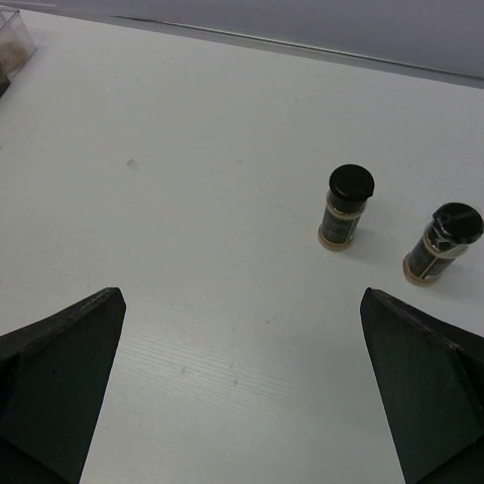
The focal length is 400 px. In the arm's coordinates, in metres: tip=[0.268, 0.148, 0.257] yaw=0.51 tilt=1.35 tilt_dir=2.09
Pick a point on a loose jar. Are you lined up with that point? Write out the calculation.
Loose jar: at (346, 206)
Where the gripper would land if lowered straight down: (256, 390)
Error right in the picture: about 0.086 m
Error up in the picture: about 0.146 m
Picture right, in the arm's axes = (cos(yaw), sin(yaw)) = (cos(0.51), sin(0.51)) = (0.873, 0.488)
Picture up, in the arm's axes = (-sin(yaw), cos(yaw)) = (-0.488, 0.873)
Move = error right * picture right + error up * picture up = 0.086 * (0.873, 0.488) + 0.146 * (-0.488, 0.873) = (0.004, 0.169) m
Target = tip + move = (0.268, 0.148) + (0.004, 0.169) = (0.272, 0.317) m
Distance to move = sqrt(0.004^2 + 0.169^2) = 0.169 m
Lined up (within 0.02 m)? 0.169 >= 0.02, so no
